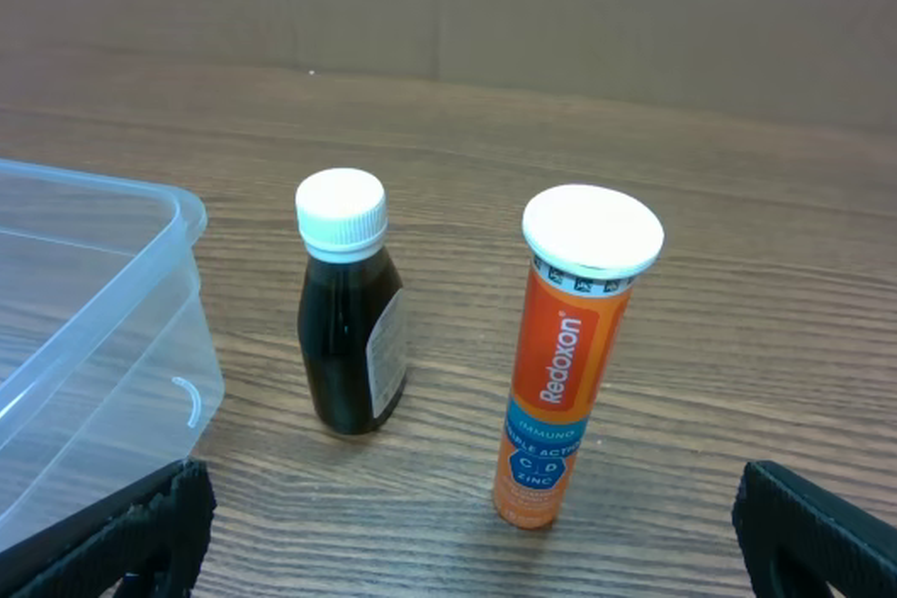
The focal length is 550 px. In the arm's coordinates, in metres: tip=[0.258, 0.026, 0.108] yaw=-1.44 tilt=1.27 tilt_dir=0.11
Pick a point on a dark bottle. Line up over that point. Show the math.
Dark bottle: at (352, 316)
Going straight down, the gripper lands: below the image
Error right in the image ≈ -0.038 m
Error up in the image ≈ 0.095 m
Image right, in the arm's axes = (cos(yaw), sin(yaw)) = (cos(-1.44), sin(-1.44)) = (0.130, -0.991)
Image up, in the arm's axes = (-sin(yaw), cos(yaw)) = (0.991, 0.130)
Move = error right * image right + error up * image up = -0.038 * (0.130, -0.991) + 0.095 * (0.991, 0.130) = (0.089, 0.050) m
Goal = tip + move = (0.258, 0.026) + (0.089, 0.050) = (0.347, 0.076) m
Distance to move = sqrt(0.089^2 + 0.050^2) = 0.102 m
Lined up to begin with (within 0.02 m)? 0.102 >= 0.02, so no
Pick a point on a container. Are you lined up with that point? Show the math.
Container: at (593, 231)
Going straight down, the gripper lands: below the image
Error right in the image ≈ 0.029 m
Error up in the image ≈ 0.061 m
Image right, in the arm's axes = (cos(yaw), sin(yaw)) = (cos(-1.44), sin(-1.44)) = (0.130, -0.991)
Image up, in the arm's axes = (-sin(yaw), cos(yaw)) = (0.991, 0.130)
Move = error right * image right + error up * image up = 0.029 * (0.130, -0.991) + 0.061 * (0.991, 0.130) = (0.064, -0.021) m
Goal = tip + move = (0.258, 0.026) + (0.064, -0.021) = (0.322, 0.005) m
Distance to move = sqrt(0.064^2 + (-0.021)^2) = 0.067 m
Lined up (within 0.02 m)? 0.067 >= 0.02, so no
